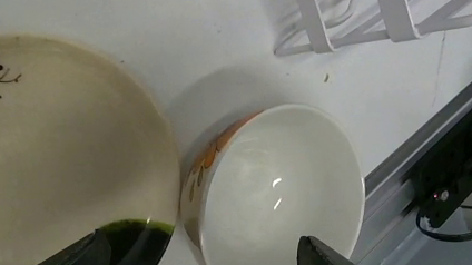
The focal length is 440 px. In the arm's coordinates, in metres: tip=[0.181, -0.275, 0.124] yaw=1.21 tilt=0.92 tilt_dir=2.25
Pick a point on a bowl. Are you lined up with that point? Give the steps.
Bowl: at (278, 179)
Going straight down, the gripper lands at: (99, 200)
Error right in the picture ≈ 0.129 m
Error up in the picture ≈ 0.006 m
Picture right, in the arm's axes = (cos(yaw), sin(yaw)) = (cos(1.21), sin(1.21)) = (0.353, 0.936)
Picture up, in the arm's axes = (-sin(yaw), cos(yaw)) = (-0.936, 0.353)
Move = error right · picture right + error up · picture up = 0.129 · (0.353, 0.936) + 0.006 · (-0.936, 0.353) = (0.040, 0.123) m
Goal = tip + move = (0.181, -0.275) + (0.040, 0.123) = (0.221, -0.152) m
Distance to move = √(0.040² + 0.123²) = 0.129 m
Lined up (within 0.02 m)? 0.129 ≥ 0.02, so no
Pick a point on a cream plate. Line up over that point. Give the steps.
Cream plate: at (11, 146)
Going straight down, the gripper lands at: (99, 200)
Error right in the picture ≈ -0.044 m
Error up in the picture ≈ 0.031 m
Picture right, in the arm's axes = (cos(yaw), sin(yaw)) = (cos(1.21), sin(1.21)) = (0.353, 0.936)
Picture up, in the arm's axes = (-sin(yaw), cos(yaw)) = (-0.936, 0.353)
Move = error right · picture right + error up · picture up = -0.044 · (0.353, 0.936) + 0.031 · (-0.936, 0.353) = (-0.045, -0.030) m
Goal = tip + move = (0.181, -0.275) + (-0.045, -0.030) = (0.136, -0.305) m
Distance to move = √((-0.045)² + (-0.030)²) = 0.054 m
Lined up to begin with (within 0.02 m)? 0.054 ≥ 0.02, so no
